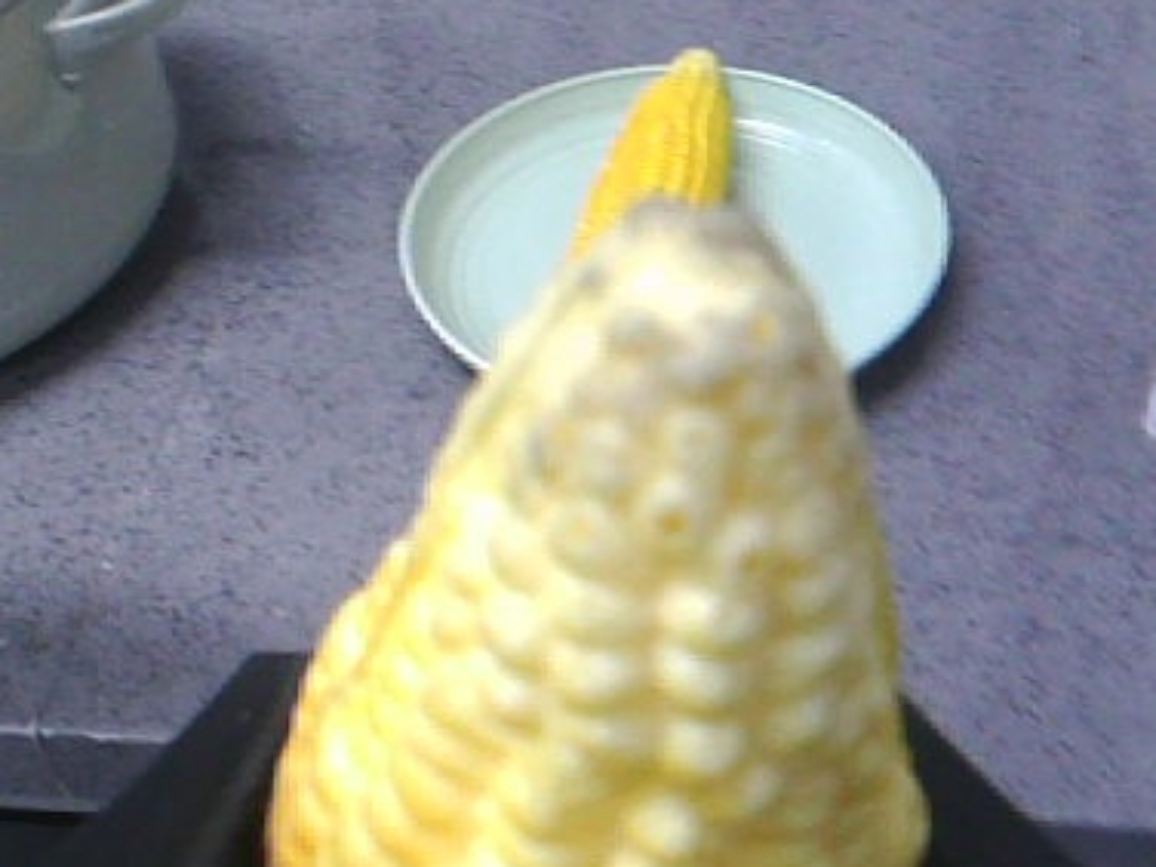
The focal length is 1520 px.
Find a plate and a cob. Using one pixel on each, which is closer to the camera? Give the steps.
Plate: pixel (850, 201), depth ≈ 57.2 cm
Cob: pixel (604, 816), depth ≈ 7.6 cm
Compare the depths: 7.6 < 57.2
Answer: cob
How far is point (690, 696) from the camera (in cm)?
7.6
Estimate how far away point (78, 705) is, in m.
0.452
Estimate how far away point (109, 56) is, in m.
0.534
